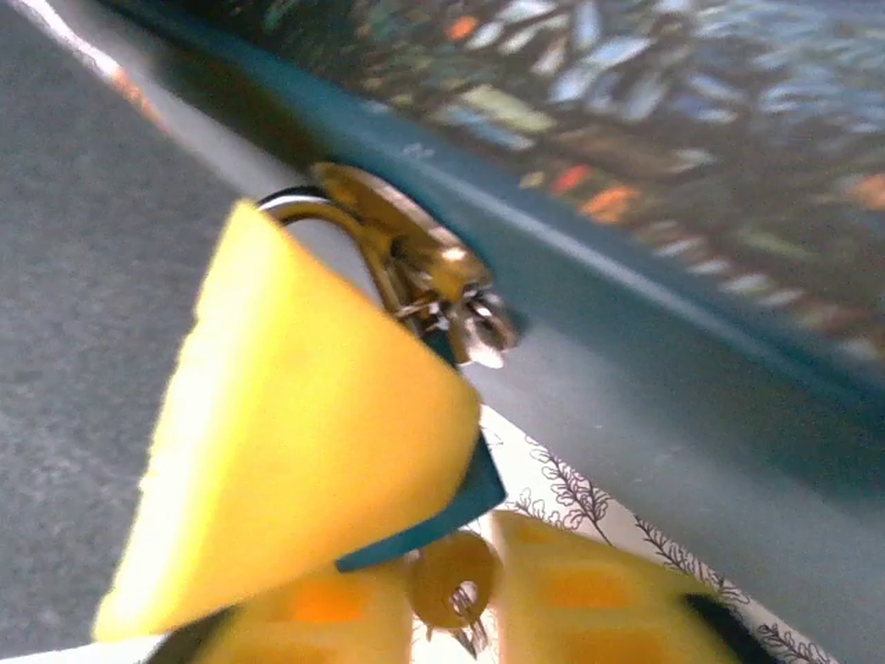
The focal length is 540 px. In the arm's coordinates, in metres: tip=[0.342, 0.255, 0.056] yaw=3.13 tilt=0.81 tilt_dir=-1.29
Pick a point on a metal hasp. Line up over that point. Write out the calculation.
Metal hasp: pixel (432, 282)
Where the gripper would land: (453, 537)
Offset right in the picture ≈ 0.010 m (as if seen from straight overhead; perspective puts the point's pixel left of the landing spot)
Offset up in the picture ≈ 0.030 m
Picture right, in the arm's axes = (cos(yaw), sin(yaw)) = (cos(3.13), sin(3.13)) = (-1.000, 0.012)
Picture up, in the arm's axes = (-sin(yaw), cos(yaw)) = (-0.012, -1.000)
Move = offset right · picture right + offset up · picture up = 0.010 · (-1.000, 0.012) + 0.030 · (-0.012, -1.000) = (-0.010, -0.030) m
Goal = tip + move = (0.342, 0.255) + (-0.010, -0.030) = (0.332, 0.225) m
Distance to move = √((-0.010)² + (-0.030)²) = 0.032 m
Lined up to begin with (within 0.02 m)? 0.032 ≥ 0.02, so no
